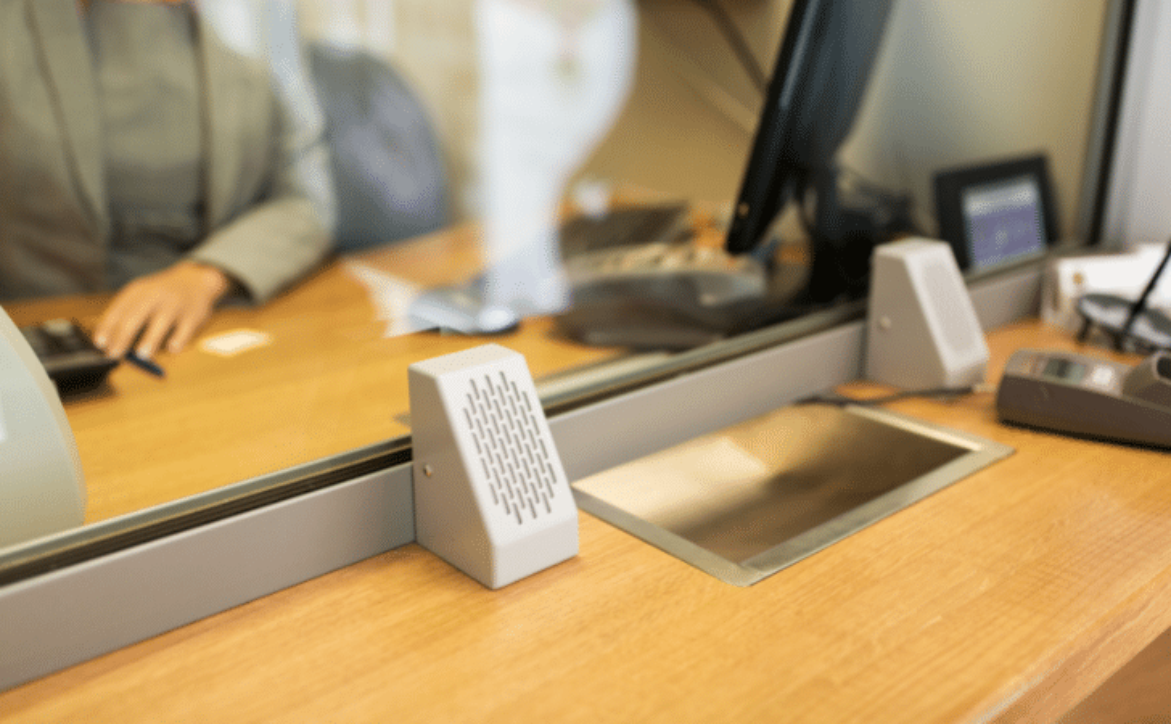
> What depth does the camera see the white plastic speaker housing seen at <488, 467> at?
[1] 45.4 inches
[2] 27.1 inches
2
> how far away is the metal pass-through tray seen at <782, 486> from the dark device behind glass seen at <996, 211>
[1] 21.3 inches
[2] 35.5 inches
1
> Tell me the distance from the viewpoint to the dark device behind glass seen at <996, 211>.
[1] 72.8 inches
[2] 48.9 inches
2
> Tell me which of the metal pass-through tray seen at <782, 486> and the white speaker grille seen at <510, 448> is more distant from the lens.
[1] the metal pass-through tray
[2] the white speaker grille
1
> I want to know how far the surface at <589, 89> is from the camera.
[1] 23.7 inches
[2] 72.1 inches
[3] 13.6 inches
[4] 41.3 inches
2
> does the surface at <399, 575> sit further than 20 inches away from the lens
[1] No
[2] Yes
2
